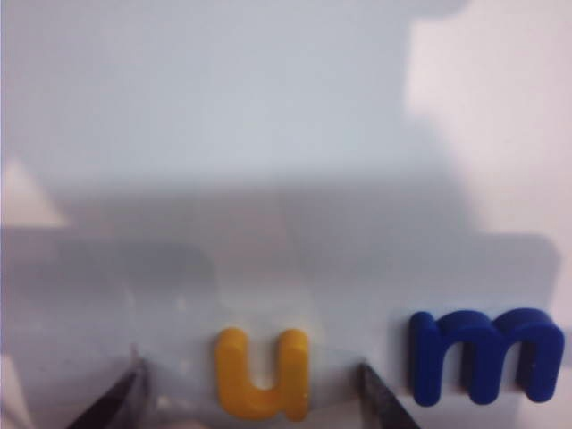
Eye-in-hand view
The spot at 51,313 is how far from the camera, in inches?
~3.8in
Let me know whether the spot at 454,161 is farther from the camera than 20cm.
No
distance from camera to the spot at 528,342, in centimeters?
~9.2cm
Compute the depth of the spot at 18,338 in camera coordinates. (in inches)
~3.9in
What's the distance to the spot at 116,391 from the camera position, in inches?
~3.3in
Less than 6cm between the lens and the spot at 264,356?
No
